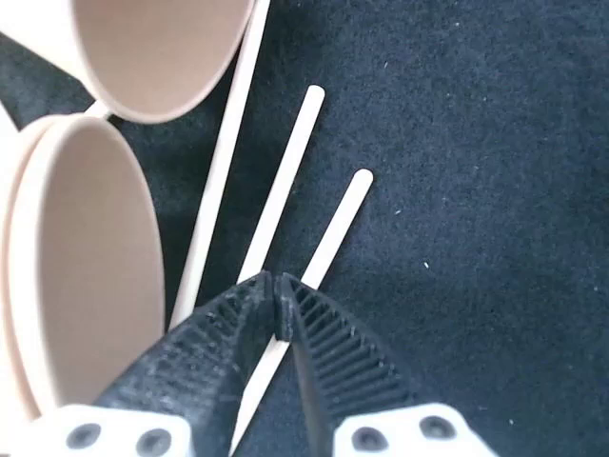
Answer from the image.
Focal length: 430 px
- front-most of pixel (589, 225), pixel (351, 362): Pixel (351, 362).
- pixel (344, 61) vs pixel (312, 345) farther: Pixel (344, 61).
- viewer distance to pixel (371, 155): 13.8 cm.
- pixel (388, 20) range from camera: 13.9 cm.
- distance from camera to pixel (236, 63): 14.3 cm.
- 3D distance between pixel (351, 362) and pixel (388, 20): 10.7 cm.
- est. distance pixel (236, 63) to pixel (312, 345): 9.5 cm.
